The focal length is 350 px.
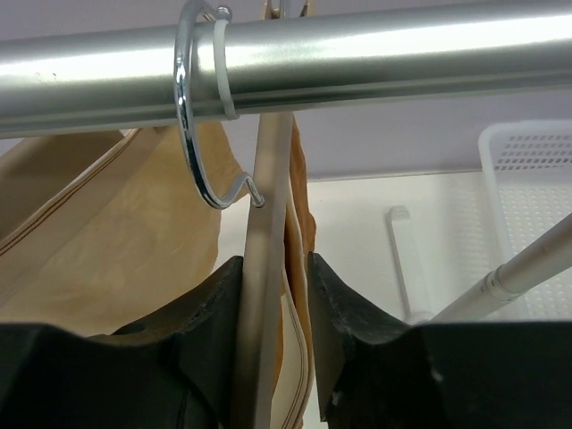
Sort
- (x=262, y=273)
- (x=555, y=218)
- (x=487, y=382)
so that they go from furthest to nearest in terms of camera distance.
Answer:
(x=555, y=218)
(x=262, y=273)
(x=487, y=382)

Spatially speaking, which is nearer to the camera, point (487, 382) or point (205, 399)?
point (487, 382)

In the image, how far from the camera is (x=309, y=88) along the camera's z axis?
0.074 metres

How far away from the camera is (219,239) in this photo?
55.0 centimetres

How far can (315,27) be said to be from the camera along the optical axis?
0.071 meters

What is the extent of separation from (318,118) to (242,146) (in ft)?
0.385

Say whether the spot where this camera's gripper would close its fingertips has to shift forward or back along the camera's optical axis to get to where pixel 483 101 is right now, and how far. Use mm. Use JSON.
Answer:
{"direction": "forward", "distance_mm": 301}

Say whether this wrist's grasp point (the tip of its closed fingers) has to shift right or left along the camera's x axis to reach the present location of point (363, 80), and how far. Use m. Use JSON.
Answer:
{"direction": "right", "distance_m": 0.021}

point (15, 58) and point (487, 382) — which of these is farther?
point (15, 58)

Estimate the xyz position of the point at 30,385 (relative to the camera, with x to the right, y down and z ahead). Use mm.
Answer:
(-23, 15, 31)

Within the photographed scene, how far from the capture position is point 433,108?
1.501 feet

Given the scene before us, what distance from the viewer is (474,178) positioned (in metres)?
0.576

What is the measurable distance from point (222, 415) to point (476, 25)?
0.109 metres

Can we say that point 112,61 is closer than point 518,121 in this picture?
Yes

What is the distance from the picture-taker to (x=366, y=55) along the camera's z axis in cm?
6.9

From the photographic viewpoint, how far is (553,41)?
68 millimetres

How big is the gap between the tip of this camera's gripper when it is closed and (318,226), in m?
0.409

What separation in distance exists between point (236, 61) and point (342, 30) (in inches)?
0.88

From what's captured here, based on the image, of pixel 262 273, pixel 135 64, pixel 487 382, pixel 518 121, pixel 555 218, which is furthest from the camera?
pixel 555 218

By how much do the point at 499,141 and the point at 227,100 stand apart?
53.0cm

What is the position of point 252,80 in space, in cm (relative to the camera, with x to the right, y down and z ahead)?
(-0.7, -2.8, 7.3)

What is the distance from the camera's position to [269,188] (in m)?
0.141

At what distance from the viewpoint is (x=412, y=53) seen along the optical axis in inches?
2.70

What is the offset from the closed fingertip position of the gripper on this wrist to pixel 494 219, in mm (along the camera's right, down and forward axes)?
(262, -16, 285)

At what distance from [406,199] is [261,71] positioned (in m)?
0.530

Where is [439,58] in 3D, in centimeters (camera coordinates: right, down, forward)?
(3.0, -3.1, 6.9)
